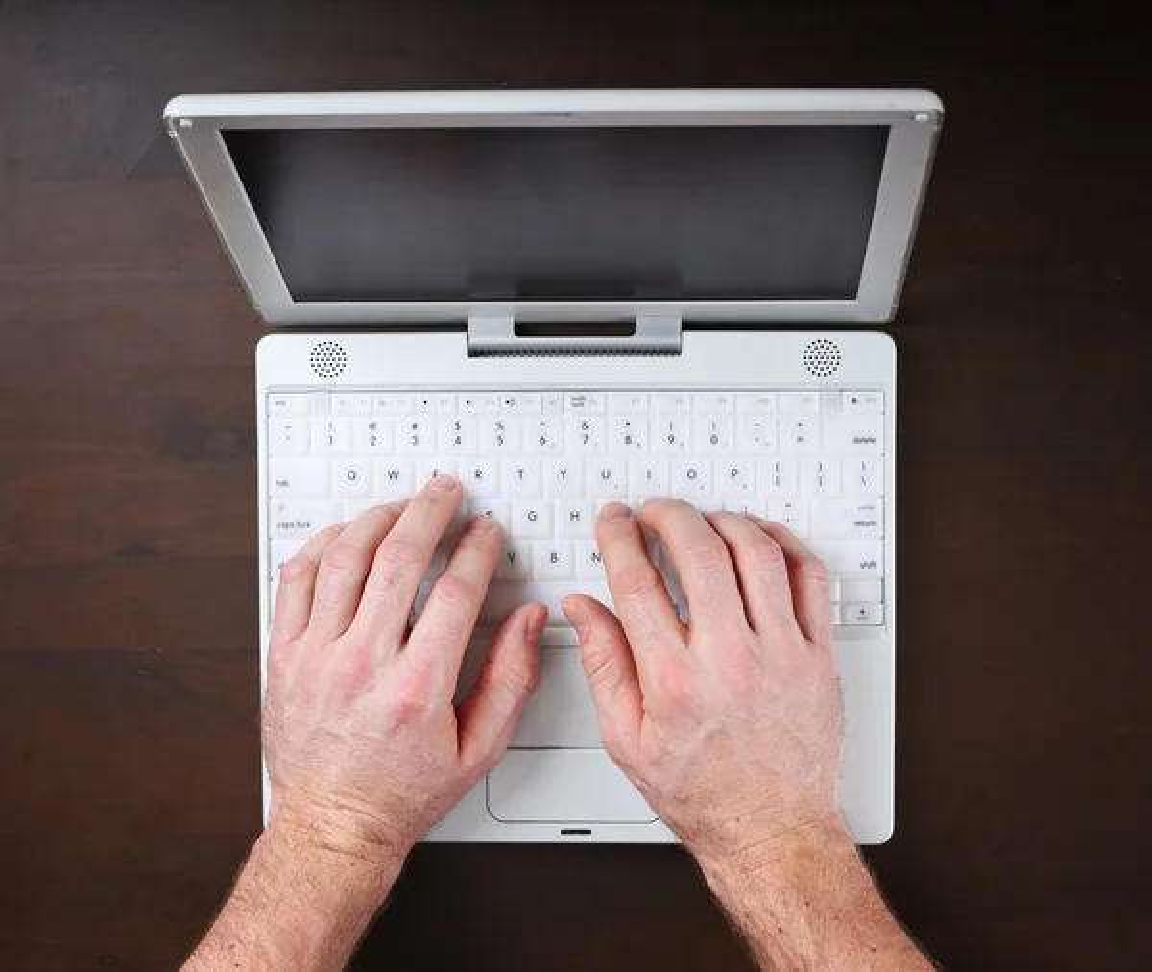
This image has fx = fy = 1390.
[request] Please work out how wide the white laptop at x=580, y=356 is. (in cm)
[reply] approximately 33.5 centimetres
[request] What's the camera depth reading for the keyboard key at x=851, y=558? (in cm)
[reply] approximately 61.2 centimetres
[request] Give the true size of the laptop lid along its longest axis. (in cm)
[reply] approximately 29.1 centimetres
[request] What is the length of the white keyboard at x=584, y=475 at its widest or tallest, whichever is longer? (in cm)
[reply] approximately 27.3 centimetres
[request] how long is the laptop bezel actually, not in the image
(in cm)
[reply] approximately 27.2 centimetres
